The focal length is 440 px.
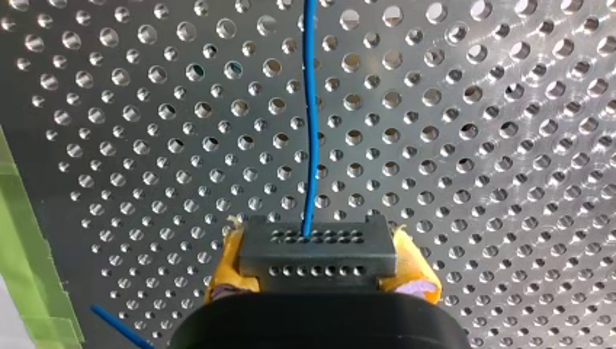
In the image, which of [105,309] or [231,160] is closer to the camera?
[231,160]

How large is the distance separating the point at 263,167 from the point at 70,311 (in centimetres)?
19.3

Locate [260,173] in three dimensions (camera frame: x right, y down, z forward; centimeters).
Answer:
(-2.8, -0.8, 25.3)

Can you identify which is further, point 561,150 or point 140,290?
point 140,290

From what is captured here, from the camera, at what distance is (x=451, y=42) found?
211mm

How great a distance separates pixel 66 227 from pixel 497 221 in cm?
26.9

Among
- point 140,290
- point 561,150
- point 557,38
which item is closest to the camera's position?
point 557,38

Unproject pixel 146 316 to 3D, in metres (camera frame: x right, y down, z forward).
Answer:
(-0.118, 0.093, 0.317)

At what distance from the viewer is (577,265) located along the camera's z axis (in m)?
0.272

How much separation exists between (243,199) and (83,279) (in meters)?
0.136

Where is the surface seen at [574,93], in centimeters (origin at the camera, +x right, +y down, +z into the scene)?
(13.2, -4.6, 22.0)

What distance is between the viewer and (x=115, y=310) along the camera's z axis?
317 mm

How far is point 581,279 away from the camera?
278 millimetres

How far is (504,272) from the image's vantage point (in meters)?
0.278

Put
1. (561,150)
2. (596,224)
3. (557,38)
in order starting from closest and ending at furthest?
(557,38) → (561,150) → (596,224)

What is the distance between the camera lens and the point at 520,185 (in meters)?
0.247

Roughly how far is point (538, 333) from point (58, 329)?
347 mm

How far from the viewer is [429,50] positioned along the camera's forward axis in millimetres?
214

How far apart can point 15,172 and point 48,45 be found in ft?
0.281

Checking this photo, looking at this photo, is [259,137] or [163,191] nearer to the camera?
[259,137]

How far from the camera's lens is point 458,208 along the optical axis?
0.257 meters

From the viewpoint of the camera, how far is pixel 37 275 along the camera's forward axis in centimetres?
30.4
